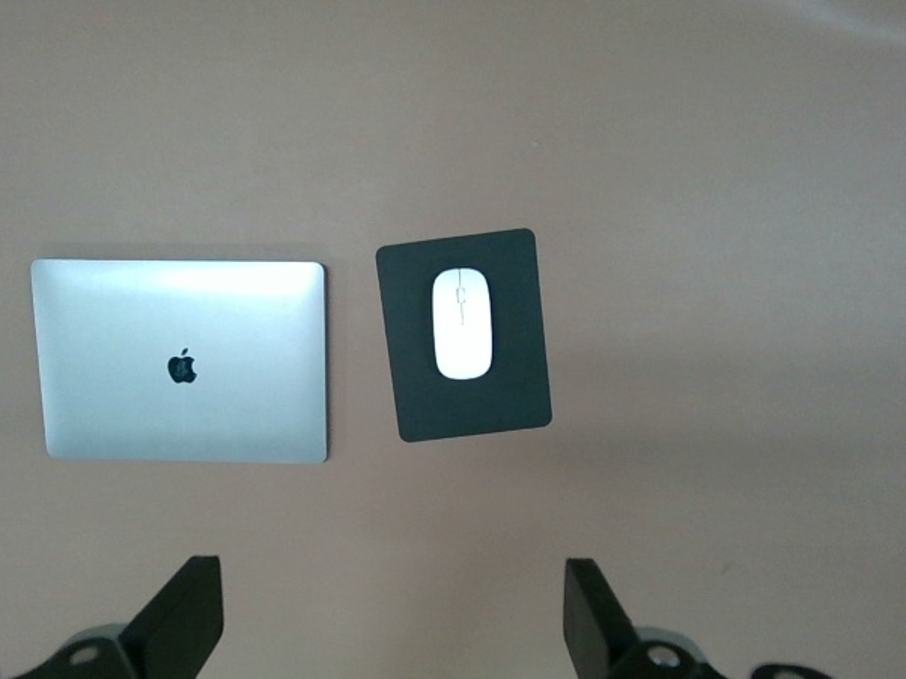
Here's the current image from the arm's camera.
lateral gap from the jaws to the mouse at pixel (464, 324) - 45 millimeters right.
Wrist-cam up/down from the gripper axis toward the mouse at pixel (464, 324) - Up.
the mouse at pixel (464, 324) distance from viewpoint - 588 millimeters.
